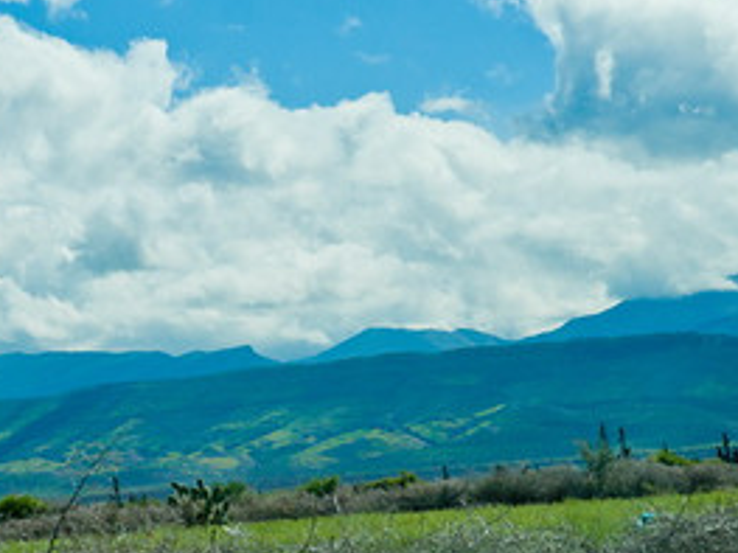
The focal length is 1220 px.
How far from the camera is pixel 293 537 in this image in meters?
15.0

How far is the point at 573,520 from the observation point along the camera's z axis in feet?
57.6

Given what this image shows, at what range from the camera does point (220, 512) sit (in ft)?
66.3

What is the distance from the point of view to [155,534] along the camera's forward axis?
1173cm

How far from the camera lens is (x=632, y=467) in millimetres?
34994

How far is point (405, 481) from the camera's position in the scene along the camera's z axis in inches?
1513

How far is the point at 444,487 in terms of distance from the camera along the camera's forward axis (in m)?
33.1

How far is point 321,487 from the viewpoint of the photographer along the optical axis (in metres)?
37.5

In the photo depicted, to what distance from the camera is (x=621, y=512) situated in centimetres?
1943
